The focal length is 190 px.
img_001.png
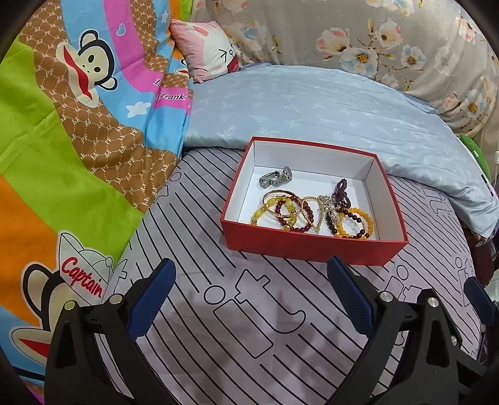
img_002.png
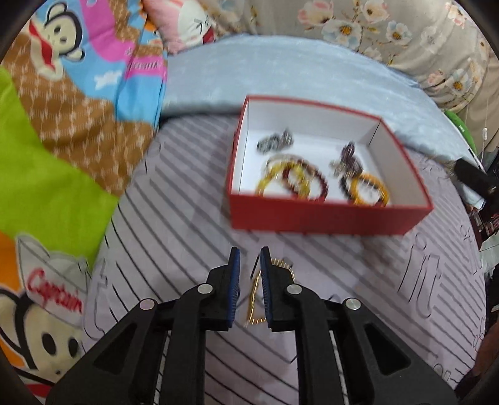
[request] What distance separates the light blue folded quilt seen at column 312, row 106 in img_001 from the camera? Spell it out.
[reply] Forty-eight centimetres.
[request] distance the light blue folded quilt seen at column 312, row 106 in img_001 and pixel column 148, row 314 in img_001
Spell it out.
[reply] Fifty-seven centimetres.
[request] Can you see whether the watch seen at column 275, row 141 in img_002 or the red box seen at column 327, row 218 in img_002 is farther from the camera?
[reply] The watch.
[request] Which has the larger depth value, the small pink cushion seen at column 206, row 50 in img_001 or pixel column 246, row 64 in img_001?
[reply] Pixel column 246, row 64 in img_001.
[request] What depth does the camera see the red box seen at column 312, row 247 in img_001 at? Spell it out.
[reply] Twenty centimetres.
